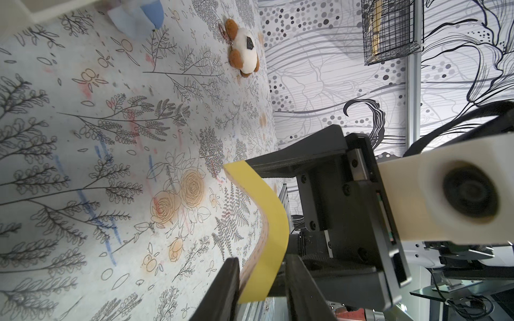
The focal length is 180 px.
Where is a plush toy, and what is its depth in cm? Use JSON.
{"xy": [243, 58], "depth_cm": 33.2}
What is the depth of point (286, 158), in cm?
12.2
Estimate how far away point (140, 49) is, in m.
0.15
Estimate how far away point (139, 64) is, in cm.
14.8
